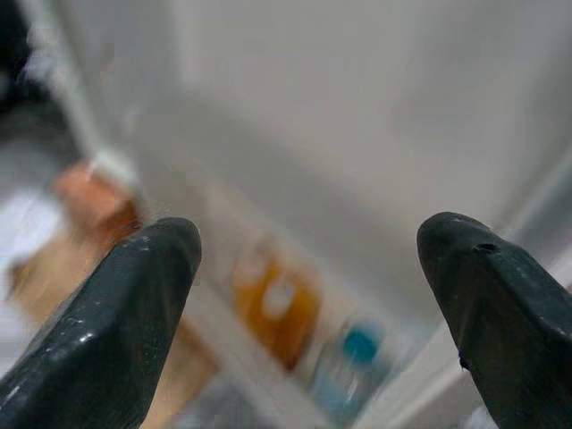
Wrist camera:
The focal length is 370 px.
1. Find an orange bottle and give the pixel. If it isn't there, say 'n/a'.
(x=275, y=308)
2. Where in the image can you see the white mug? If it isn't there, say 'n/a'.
n/a
3. the surface at (x=494, y=345) further than 40 millimetres from cam
yes
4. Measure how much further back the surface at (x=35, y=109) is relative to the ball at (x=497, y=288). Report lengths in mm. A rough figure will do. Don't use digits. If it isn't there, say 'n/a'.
n/a
